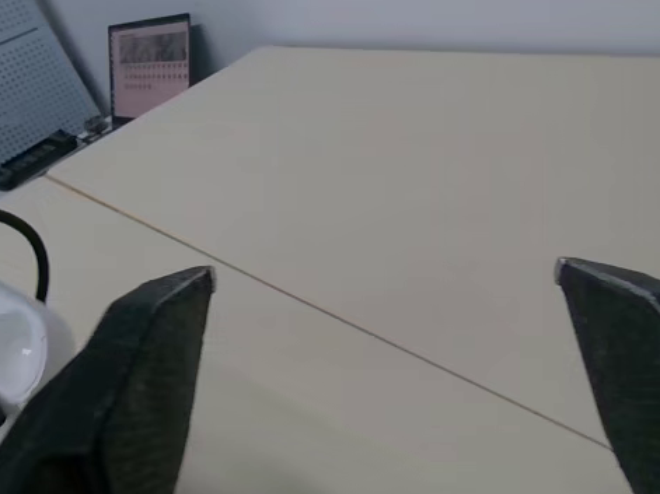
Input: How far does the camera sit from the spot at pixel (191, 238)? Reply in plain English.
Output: The camera is 48.0 cm from the spot at pixel (191, 238).
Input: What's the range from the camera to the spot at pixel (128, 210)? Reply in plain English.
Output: Roughly 56.3 cm from the viewpoint.
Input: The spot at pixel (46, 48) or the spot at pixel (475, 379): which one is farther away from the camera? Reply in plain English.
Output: the spot at pixel (46, 48)
